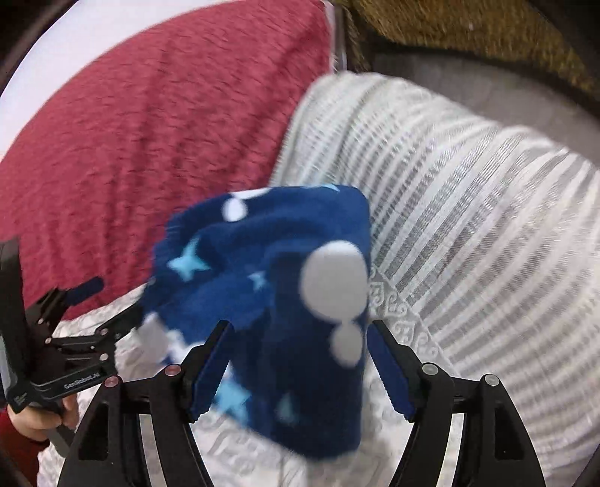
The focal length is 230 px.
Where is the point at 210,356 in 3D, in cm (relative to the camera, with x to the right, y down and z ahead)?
(-3.5, 3.8, 8.1)

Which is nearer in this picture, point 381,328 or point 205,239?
point 381,328

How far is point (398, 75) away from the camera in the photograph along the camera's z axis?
1.334ft

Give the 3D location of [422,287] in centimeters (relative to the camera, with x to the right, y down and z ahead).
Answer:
(11.9, 2.7, 20.7)

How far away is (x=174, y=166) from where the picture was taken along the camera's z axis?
355 mm

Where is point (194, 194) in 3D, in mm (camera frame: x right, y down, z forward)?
(-202, -124, 396)

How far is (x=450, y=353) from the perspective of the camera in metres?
0.182

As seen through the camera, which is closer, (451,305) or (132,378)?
(451,305)

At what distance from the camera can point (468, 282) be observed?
0.160 metres

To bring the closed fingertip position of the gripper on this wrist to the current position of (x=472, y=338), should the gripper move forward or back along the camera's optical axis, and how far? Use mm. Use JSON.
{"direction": "forward", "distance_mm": 29}

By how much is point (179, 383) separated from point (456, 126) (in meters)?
0.285

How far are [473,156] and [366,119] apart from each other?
0.163 metres

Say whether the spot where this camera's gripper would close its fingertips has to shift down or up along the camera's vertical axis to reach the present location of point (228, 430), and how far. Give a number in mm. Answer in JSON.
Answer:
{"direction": "down", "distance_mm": 170}

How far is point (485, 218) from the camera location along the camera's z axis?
0.471 feet

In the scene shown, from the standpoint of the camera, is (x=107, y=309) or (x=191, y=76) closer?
(x=191, y=76)

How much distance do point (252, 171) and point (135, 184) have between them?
231mm

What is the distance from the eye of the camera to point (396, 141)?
22.5cm

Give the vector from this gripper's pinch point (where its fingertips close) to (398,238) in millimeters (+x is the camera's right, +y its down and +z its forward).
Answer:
(99, -59, 96)

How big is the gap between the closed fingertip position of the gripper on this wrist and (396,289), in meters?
0.151

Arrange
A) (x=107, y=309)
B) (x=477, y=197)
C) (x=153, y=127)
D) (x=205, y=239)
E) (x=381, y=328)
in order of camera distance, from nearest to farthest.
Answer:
(x=381, y=328) < (x=477, y=197) < (x=205, y=239) < (x=153, y=127) < (x=107, y=309)

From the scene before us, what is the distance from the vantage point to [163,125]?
12.19 inches

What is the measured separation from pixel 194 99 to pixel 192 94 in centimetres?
1.1

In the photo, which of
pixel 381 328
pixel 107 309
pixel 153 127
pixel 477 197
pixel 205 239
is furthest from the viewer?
pixel 107 309

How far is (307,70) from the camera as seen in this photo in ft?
1.085

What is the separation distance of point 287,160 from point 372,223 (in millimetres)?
201

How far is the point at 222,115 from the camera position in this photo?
342 millimetres

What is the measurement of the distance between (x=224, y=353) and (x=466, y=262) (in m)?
0.189
